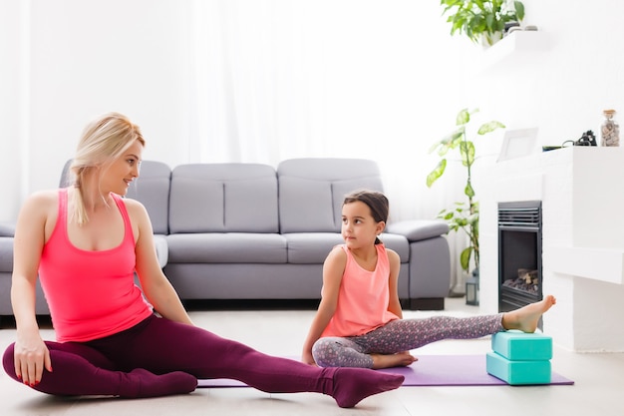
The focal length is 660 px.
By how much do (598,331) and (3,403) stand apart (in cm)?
232

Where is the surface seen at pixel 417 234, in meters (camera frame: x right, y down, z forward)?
(0.65, 0.17, 4.07)

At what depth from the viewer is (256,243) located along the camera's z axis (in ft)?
13.3

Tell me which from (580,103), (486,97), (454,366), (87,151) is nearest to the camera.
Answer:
(87,151)

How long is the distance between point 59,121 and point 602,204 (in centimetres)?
394

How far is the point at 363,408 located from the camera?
6.17ft

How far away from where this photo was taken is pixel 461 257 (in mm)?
4668

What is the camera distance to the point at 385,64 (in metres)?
5.22

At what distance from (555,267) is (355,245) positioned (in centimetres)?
109

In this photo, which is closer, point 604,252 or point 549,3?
point 604,252

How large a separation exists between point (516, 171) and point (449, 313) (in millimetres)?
958

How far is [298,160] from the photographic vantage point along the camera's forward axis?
4941 mm

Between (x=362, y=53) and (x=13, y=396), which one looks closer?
(x=13, y=396)

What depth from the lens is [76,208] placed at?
1.96 m

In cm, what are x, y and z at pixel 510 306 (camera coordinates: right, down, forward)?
(108, 54, 357)

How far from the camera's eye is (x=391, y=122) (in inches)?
205

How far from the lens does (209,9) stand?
5.18 meters

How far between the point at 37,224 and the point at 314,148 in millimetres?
3445

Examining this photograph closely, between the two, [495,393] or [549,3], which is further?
[549,3]

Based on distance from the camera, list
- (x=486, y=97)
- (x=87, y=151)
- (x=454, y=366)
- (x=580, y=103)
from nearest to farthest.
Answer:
(x=87, y=151)
(x=454, y=366)
(x=580, y=103)
(x=486, y=97)

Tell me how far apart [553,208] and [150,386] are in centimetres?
201

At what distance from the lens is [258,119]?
5.20 metres

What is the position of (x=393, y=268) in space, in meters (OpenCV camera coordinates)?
(0.31, 0.23, 2.50)
